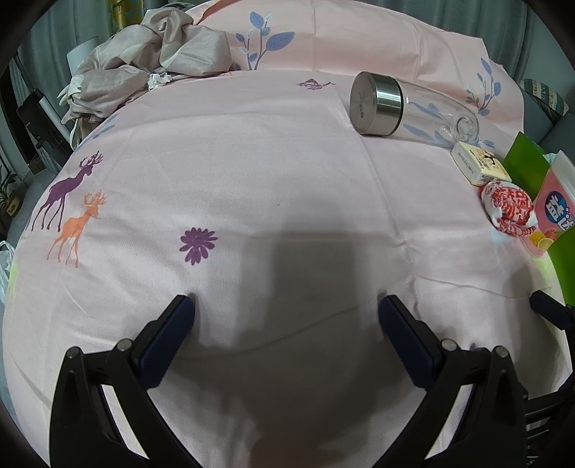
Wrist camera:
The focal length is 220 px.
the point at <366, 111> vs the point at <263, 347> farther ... point at <366, 111>
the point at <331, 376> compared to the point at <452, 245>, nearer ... point at <331, 376>
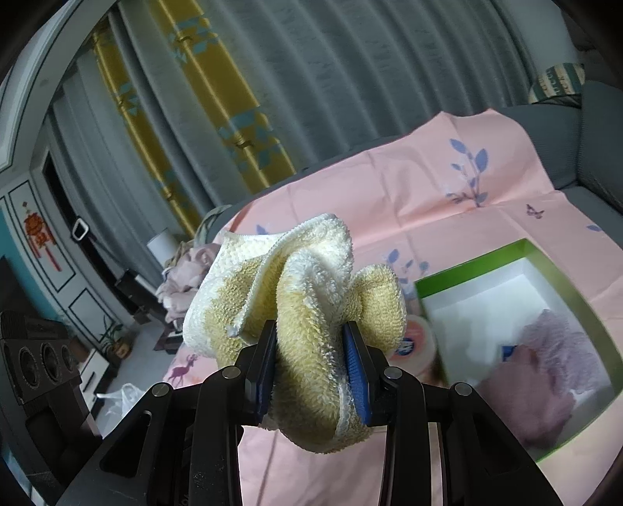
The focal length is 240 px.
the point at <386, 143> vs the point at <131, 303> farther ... point at <131, 303>
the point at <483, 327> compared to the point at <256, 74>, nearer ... point at <483, 327>
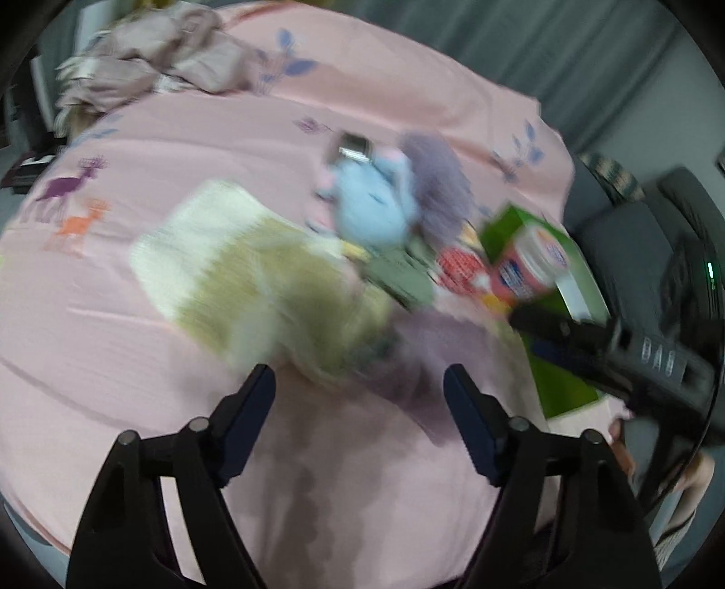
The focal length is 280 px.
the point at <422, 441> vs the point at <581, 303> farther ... point at <581, 303>
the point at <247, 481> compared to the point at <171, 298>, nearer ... point at <247, 481>
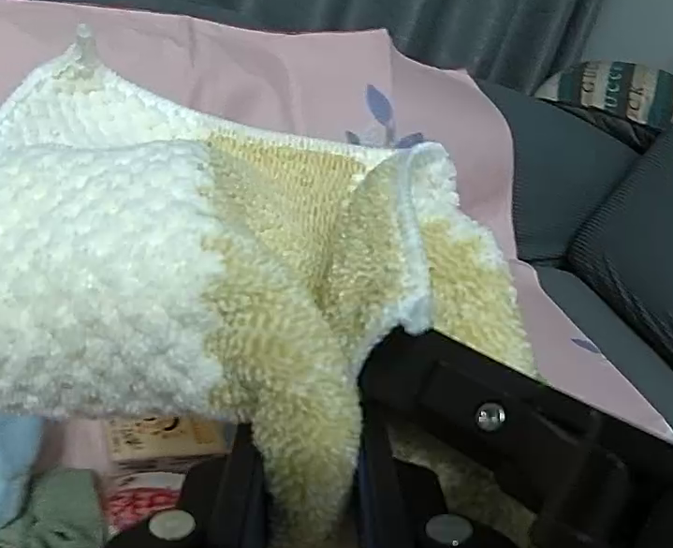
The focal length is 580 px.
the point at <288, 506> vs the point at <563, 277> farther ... point at <563, 277>
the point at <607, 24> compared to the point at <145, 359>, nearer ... point at <145, 359>
